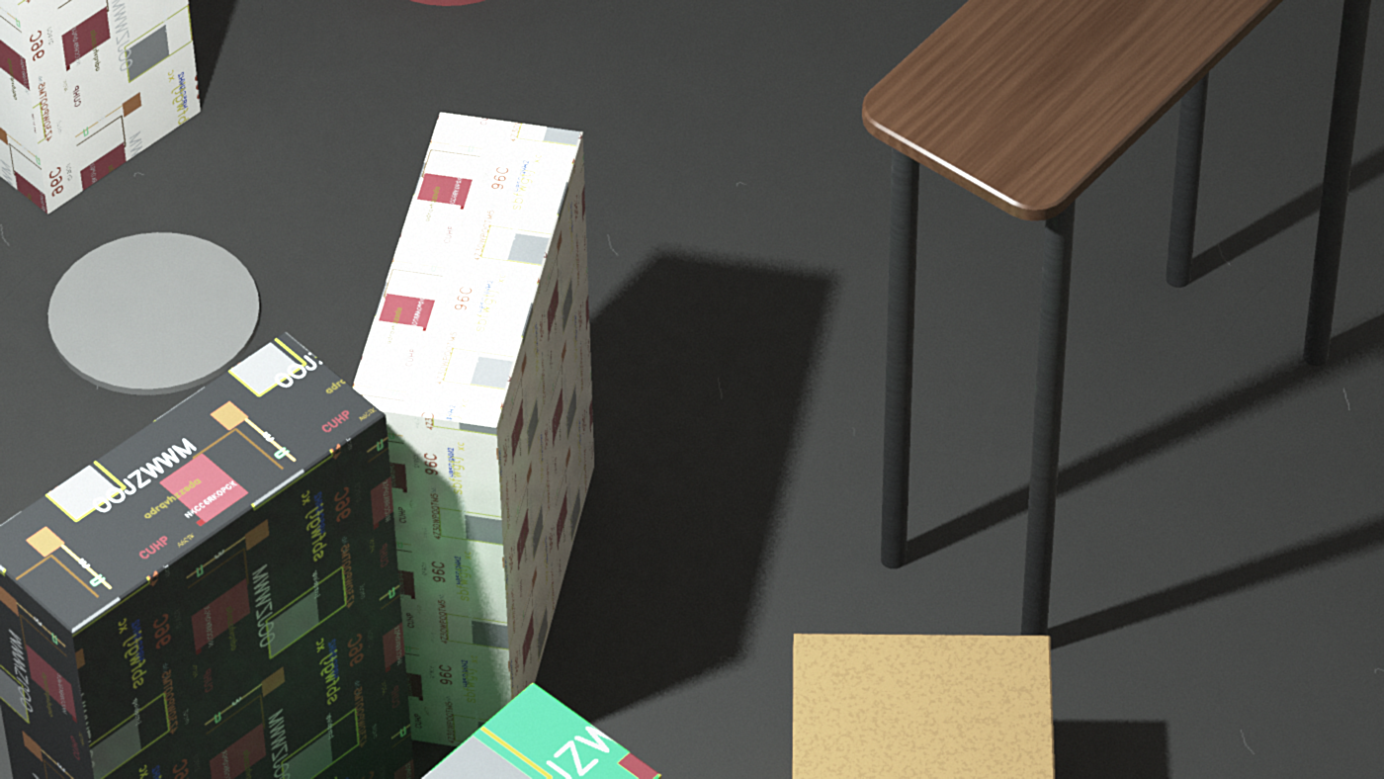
**Question:** What's the distance from my viewpoint to the box located at x=484, y=410? Use feet. Digits only.
**Answer:** 7

**Question:** Kindly provide the distance between the coaster located at x=153, y=313 and the spot at x=299, y=592. Use feet. Digits only.
**Answer:** 1

**Question:** how far is it the box located at x=484, y=410 to the spot at x=173, y=391
Use feet. Digits only.
**Answer:** 1

